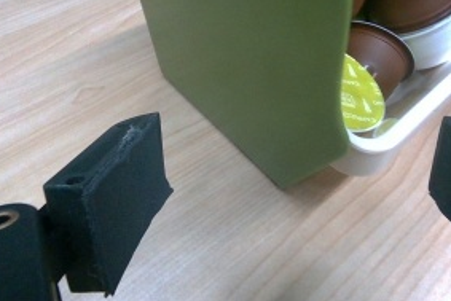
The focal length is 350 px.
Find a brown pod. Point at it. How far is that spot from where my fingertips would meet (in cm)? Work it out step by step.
Where the fingertips would meet: pixel (295, 147), depth ≈ 11.4 cm
Brown pod: pixel (376, 48), depth ≈ 17.4 cm
Ahead = object depth − fingertip depth = 17.4 − 11.4 = 6.0 cm
Right of the fingertips ≈ 4.6 cm
Down from the fingertips ≈ -4.6 cm
Total distance = √(ahead² + right² + down²) = √(6.0² + 4.6² + (-4.6)²) = 8.8 cm
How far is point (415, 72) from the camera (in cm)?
19.2
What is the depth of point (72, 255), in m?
0.068
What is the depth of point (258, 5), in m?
0.112
